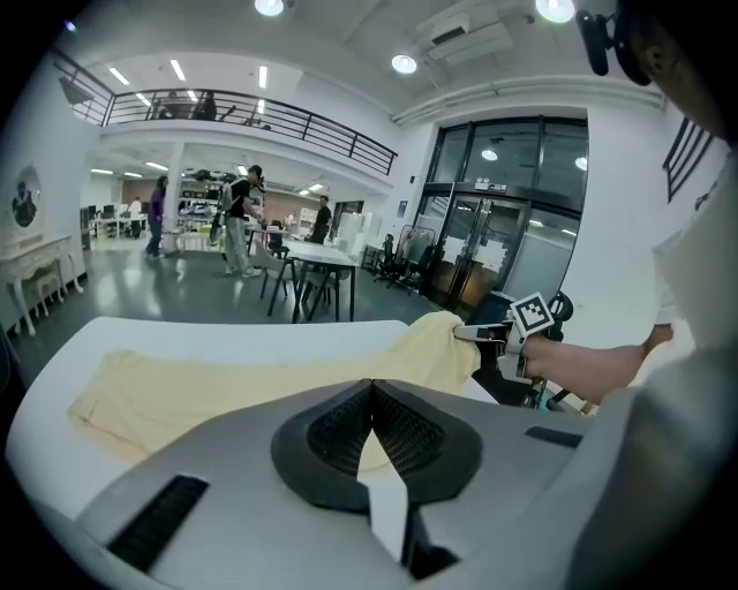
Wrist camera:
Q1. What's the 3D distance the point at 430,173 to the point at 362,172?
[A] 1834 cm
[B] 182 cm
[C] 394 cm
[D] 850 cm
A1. [B]

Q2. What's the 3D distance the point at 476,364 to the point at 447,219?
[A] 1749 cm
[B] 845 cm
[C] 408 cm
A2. [C]

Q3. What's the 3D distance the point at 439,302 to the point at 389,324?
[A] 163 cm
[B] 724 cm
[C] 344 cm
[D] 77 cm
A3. [C]

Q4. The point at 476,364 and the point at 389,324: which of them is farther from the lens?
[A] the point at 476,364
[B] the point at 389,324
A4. [B]

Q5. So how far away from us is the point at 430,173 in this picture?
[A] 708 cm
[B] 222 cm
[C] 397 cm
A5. [C]

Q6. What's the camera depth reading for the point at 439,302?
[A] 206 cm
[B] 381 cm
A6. [B]

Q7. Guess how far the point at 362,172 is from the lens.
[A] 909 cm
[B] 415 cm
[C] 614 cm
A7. [B]

